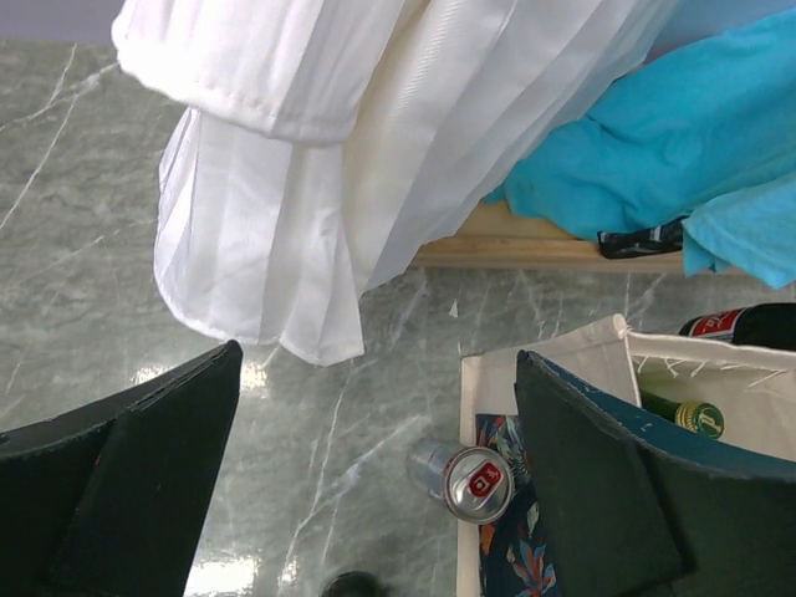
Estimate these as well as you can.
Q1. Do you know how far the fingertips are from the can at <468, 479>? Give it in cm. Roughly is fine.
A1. 23 centimetres

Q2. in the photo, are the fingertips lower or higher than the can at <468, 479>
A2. higher

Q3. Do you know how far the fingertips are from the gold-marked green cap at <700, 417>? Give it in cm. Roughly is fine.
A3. 28 centimetres

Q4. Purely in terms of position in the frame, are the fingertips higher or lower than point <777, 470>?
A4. higher

